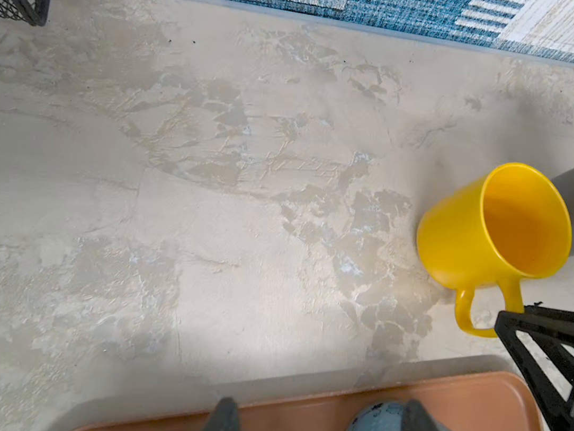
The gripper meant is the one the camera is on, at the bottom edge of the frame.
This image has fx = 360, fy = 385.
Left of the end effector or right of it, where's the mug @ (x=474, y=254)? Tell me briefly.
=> Right, as far as I can tell.
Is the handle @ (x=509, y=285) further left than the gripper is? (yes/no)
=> No.
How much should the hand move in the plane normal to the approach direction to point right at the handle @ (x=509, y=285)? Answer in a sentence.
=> It's 0.130m to the right and 0.068m down in the gripper's frame.
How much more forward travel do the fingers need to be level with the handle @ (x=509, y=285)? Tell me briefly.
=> Roughly 0.146m.
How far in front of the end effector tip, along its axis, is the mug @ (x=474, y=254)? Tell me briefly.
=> Roughly 0.160m.
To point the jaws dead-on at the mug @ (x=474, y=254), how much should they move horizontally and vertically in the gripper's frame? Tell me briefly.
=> You'd move 0.107m to the right and 0.052m down.
